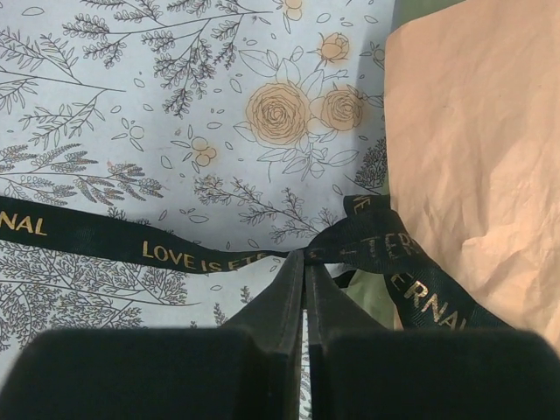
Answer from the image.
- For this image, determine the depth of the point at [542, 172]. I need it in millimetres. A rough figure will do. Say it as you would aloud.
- one hundred fifty-one millimetres
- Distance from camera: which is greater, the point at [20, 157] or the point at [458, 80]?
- the point at [20, 157]
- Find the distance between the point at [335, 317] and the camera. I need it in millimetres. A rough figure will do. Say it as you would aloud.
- eighty-three millimetres
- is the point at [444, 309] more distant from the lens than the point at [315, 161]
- no
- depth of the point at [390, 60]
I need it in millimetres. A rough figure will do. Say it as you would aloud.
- one hundred eighty-seven millimetres
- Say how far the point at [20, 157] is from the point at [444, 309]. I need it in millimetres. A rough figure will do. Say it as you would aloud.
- two hundred thirty-nine millimetres
